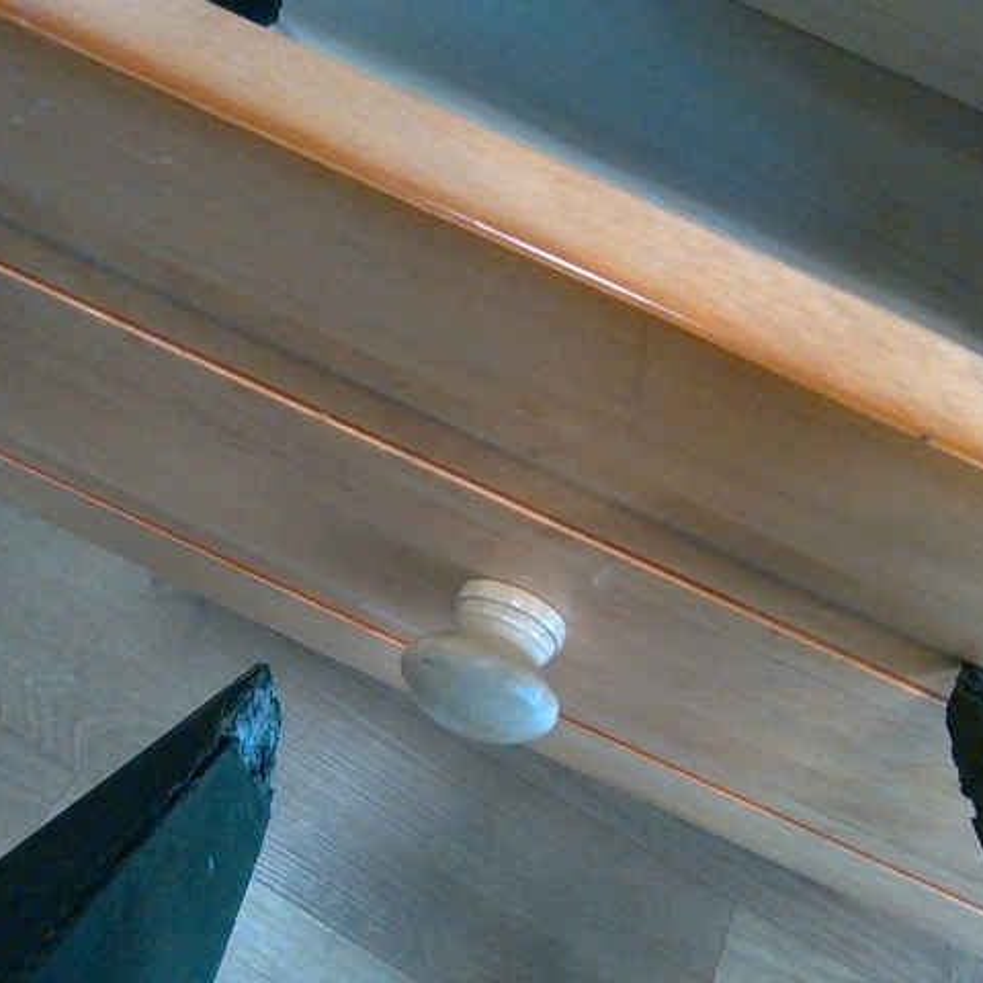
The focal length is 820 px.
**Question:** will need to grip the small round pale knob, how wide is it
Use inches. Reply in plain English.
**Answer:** I'd estimate 0.8 inches.

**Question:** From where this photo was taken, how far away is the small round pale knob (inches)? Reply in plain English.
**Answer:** Estimated at 4.2 inches.

